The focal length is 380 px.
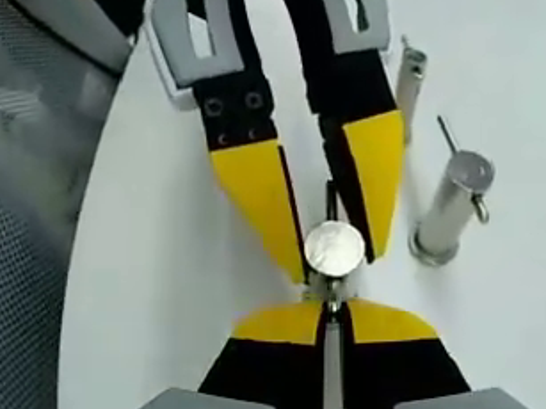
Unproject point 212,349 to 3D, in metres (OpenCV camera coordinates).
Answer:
(-0.029, 0.068, 0.167)

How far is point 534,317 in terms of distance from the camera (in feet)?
0.499

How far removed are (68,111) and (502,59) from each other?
353 millimetres

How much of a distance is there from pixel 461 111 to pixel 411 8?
0.145 metres

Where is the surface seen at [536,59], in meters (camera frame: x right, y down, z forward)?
(0.229, -0.118, 0.254)

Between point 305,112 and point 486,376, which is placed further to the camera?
point 305,112

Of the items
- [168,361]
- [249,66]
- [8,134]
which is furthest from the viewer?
[8,134]

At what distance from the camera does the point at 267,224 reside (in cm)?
11.2

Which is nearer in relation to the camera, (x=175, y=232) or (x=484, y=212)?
(x=484, y=212)

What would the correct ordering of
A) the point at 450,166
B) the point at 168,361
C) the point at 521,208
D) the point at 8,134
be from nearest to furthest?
1. the point at 450,166
2. the point at 168,361
3. the point at 521,208
4. the point at 8,134

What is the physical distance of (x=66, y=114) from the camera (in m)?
0.253

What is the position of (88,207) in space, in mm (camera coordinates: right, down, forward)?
(-114, 6, 216)

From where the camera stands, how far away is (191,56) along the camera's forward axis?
107mm

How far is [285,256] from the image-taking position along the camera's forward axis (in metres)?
0.114

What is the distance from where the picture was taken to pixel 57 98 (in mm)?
247

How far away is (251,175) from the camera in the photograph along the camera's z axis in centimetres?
10.9

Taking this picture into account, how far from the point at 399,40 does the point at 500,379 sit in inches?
10.25

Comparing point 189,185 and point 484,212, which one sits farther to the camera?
point 189,185

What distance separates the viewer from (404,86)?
0.180m

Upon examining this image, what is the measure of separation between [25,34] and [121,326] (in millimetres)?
218

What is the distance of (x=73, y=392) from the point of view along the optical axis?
0.156 m

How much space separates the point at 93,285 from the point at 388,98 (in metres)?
0.173
